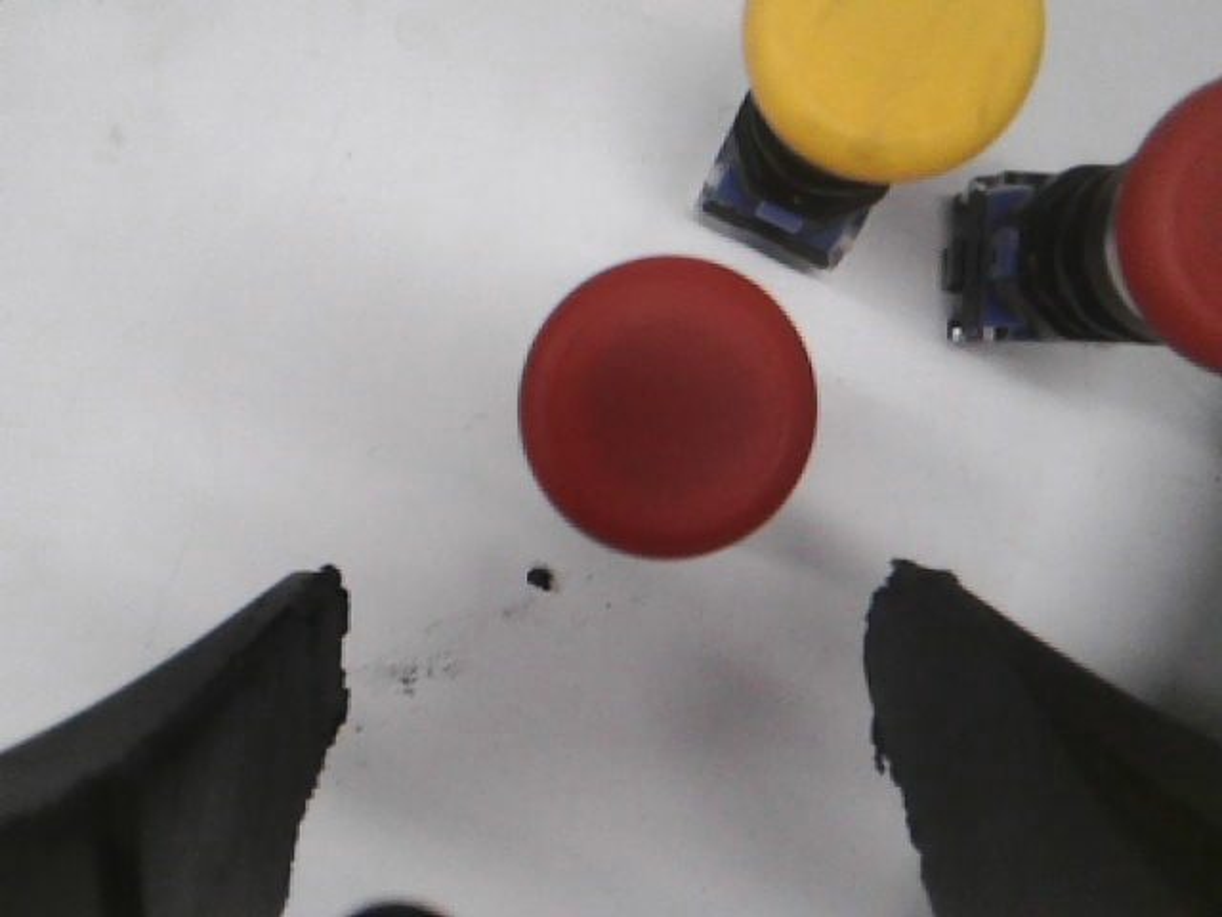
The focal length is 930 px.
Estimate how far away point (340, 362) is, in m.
0.196
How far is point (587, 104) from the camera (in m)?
0.196
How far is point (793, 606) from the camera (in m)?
0.195
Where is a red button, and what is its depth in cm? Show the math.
Location: (669, 402)
Edges: (601, 540), (734, 273)
Span in the image = √((734 - 601)² + (540 - 273)²) = 298 px
Actual span ≈ 3.8 cm
Depth = focal length × actual span / span in the image = 930 × 3.8 / 298 = 11.9 cm
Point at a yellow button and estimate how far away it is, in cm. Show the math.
Location: (884, 90)
Edges: (753, 91), (1026, 91)
Span in the image = 1026 - 753 = 273 px
Actual span ≈ 3.4 cm
Depth = focal length × actual span / span in the image = 930 × 3.4 / 273 = 11.6 cm
